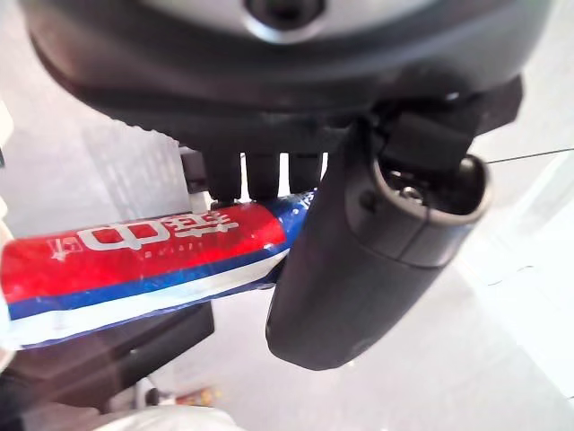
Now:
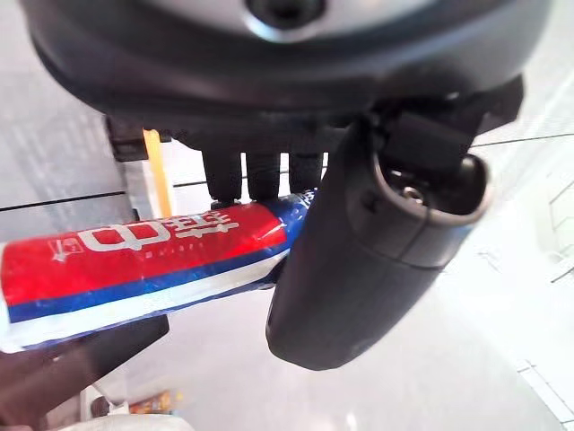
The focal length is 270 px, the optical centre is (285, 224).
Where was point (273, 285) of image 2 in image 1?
on the gripper
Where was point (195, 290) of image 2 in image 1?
on the gripper
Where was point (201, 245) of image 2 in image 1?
on the gripper
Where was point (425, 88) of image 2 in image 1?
on the gripper
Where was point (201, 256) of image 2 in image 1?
on the gripper
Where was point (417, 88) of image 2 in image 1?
on the gripper
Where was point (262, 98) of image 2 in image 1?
on the gripper
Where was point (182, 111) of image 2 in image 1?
on the gripper
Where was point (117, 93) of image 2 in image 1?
on the gripper
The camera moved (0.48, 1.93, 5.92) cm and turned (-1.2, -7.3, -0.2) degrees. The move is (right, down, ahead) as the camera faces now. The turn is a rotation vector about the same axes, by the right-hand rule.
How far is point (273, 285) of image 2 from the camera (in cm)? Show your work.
Match in image 1: it moves with the camera, so can't triangulate
Depth by eye ≈ 7.7 cm
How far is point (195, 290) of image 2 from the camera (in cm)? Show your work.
Match in image 1: it moves with the camera, so can't triangulate
Depth by eye ≈ 6.3 cm
